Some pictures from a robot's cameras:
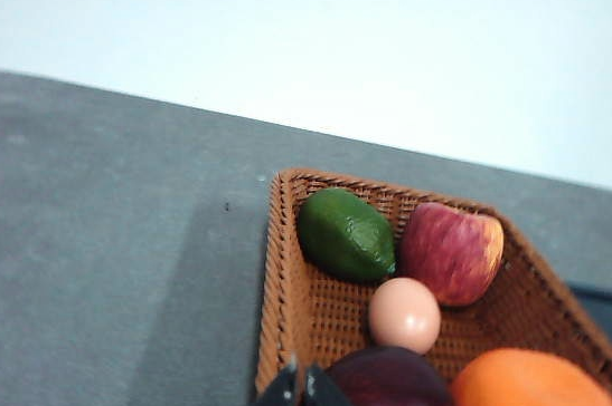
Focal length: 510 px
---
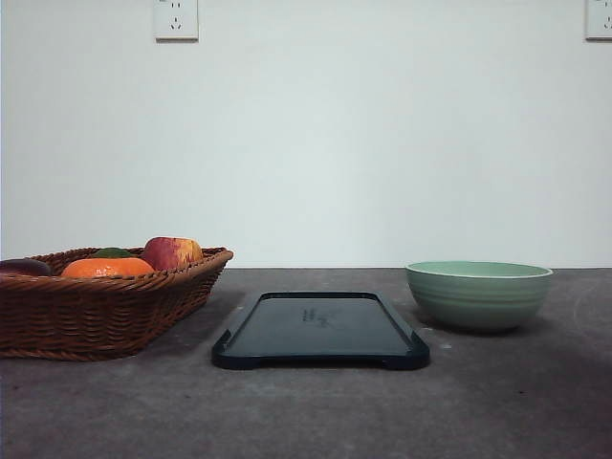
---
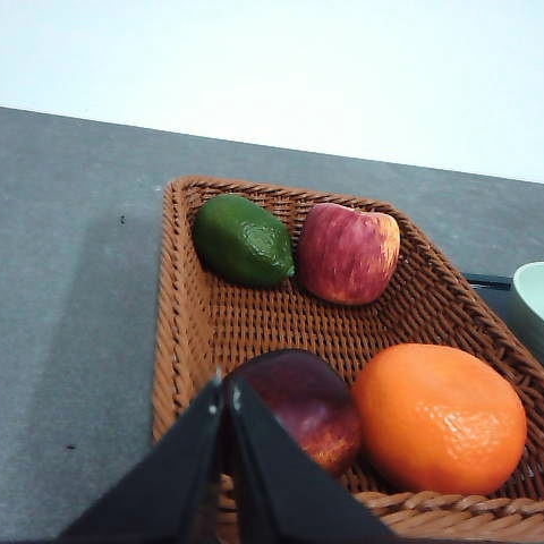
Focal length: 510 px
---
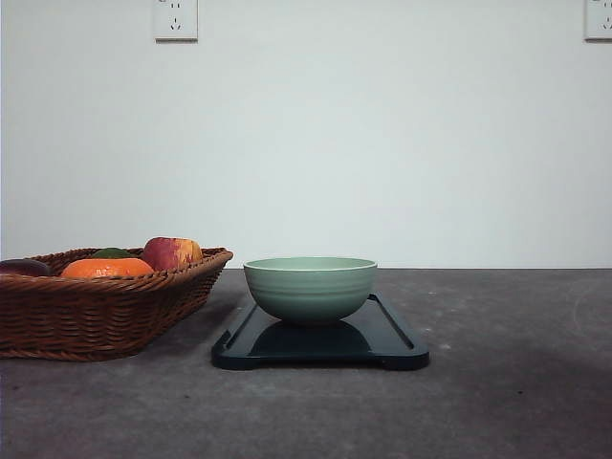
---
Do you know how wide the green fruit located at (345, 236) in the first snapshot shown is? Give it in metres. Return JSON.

{"answer_m": 0.083}

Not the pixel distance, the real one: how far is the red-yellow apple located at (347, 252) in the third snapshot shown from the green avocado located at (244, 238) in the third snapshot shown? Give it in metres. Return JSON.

{"answer_m": 0.070}

